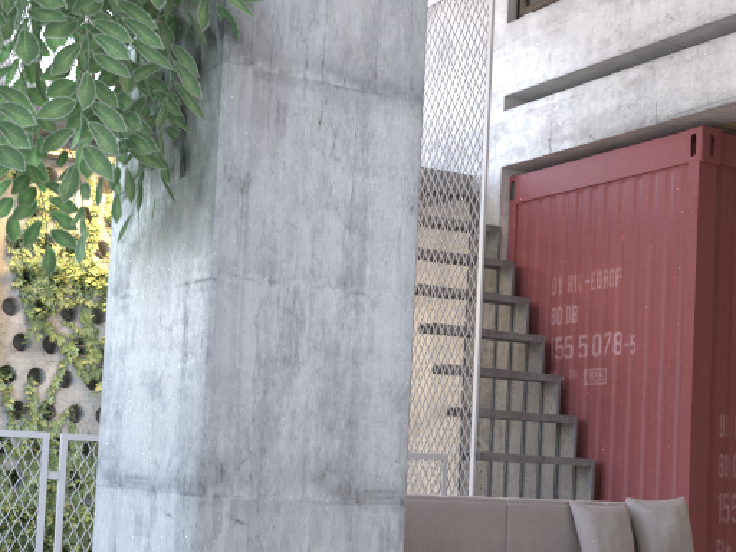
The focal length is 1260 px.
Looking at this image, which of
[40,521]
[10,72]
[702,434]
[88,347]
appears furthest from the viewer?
[88,347]

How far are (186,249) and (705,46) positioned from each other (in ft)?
22.3

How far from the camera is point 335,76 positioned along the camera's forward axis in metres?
2.25

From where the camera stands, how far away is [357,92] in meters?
2.27

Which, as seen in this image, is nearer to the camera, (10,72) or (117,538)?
(117,538)

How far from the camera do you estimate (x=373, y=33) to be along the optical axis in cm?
230

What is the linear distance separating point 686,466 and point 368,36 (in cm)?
644

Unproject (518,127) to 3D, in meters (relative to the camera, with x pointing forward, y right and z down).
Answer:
(9.90, 1.13, -1.12)

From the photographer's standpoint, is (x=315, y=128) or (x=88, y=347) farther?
(x=88, y=347)

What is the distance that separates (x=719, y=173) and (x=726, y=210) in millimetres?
247

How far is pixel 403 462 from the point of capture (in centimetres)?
225

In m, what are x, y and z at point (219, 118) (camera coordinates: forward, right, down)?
(2.13, -0.25, -0.26)

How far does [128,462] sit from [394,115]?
0.80m

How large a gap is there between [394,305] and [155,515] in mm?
565

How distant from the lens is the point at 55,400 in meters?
9.26

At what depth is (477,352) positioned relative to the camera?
27.3ft

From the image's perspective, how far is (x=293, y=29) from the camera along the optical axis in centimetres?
221

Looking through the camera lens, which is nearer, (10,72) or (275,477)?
(275,477)

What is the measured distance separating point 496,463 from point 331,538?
7.59 meters

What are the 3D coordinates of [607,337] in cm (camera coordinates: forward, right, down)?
(896, 164, 43)

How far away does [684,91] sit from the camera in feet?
27.9

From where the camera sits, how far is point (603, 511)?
20.5 ft

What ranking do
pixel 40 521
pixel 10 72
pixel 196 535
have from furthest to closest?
pixel 40 521 > pixel 10 72 > pixel 196 535
